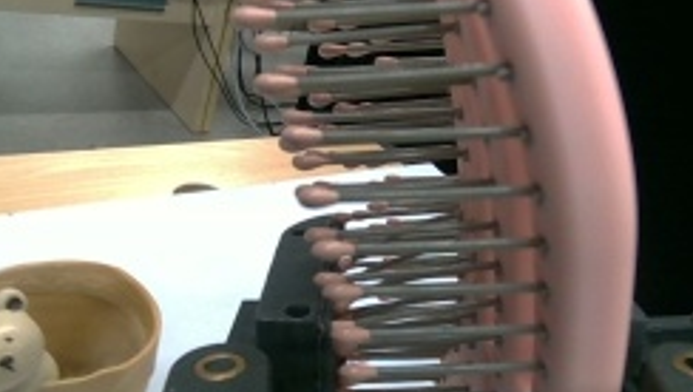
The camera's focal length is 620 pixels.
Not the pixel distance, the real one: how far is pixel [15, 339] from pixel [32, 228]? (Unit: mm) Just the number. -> 210
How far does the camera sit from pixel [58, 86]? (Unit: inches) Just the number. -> 69.9
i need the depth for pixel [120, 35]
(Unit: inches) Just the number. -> 81.3
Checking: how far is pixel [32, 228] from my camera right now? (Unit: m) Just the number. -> 0.383
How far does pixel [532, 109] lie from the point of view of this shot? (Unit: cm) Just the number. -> 6.4
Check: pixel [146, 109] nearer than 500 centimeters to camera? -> Yep.
